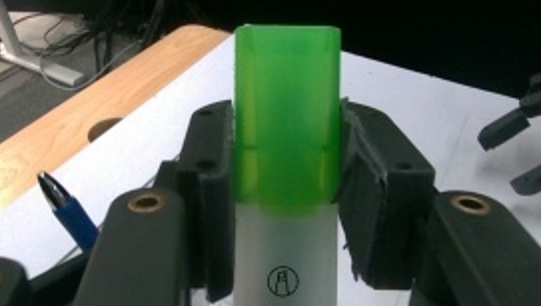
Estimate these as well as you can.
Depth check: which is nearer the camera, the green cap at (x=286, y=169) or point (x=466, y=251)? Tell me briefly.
Point (x=466, y=251), by the look of it.
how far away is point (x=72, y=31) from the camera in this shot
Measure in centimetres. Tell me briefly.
Around 199.4 centimeters.
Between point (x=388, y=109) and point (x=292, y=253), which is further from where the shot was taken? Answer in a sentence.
Point (x=388, y=109) is farther.
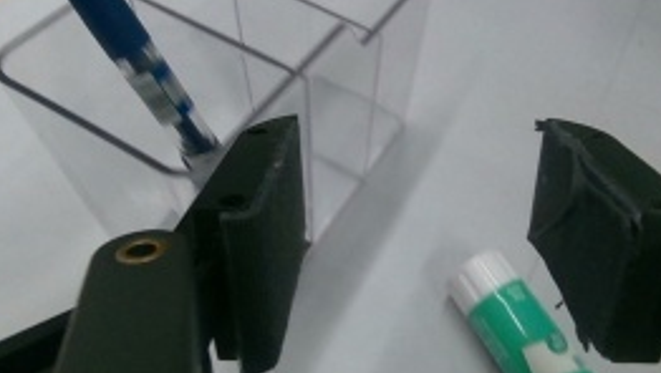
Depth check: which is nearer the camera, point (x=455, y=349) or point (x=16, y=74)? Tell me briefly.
Point (x=16, y=74), by the look of it.
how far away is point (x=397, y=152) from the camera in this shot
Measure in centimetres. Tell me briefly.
Around 24.9 centimeters.
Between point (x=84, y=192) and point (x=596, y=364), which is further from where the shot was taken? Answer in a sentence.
Point (x=596, y=364) is farther.
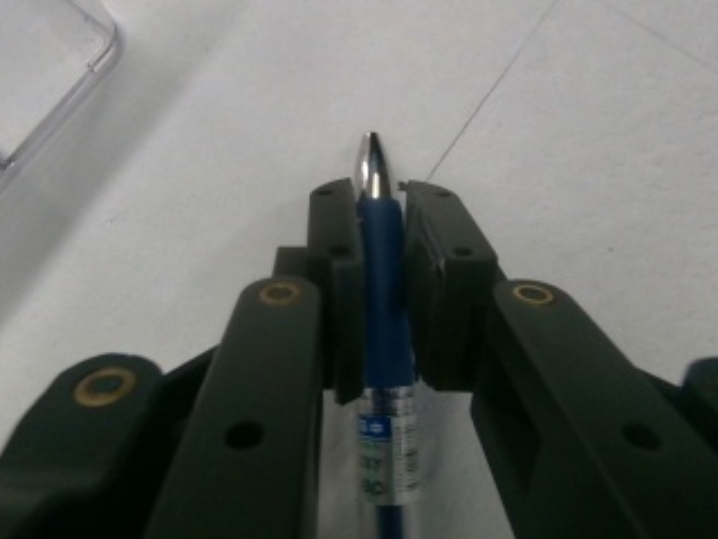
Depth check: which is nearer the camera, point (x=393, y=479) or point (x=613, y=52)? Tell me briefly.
Point (x=393, y=479), by the look of it.
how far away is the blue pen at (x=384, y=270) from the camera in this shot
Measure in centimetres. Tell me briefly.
Around 9.9 centimeters.
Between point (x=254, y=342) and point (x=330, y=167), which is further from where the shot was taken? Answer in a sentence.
Point (x=330, y=167) is farther.
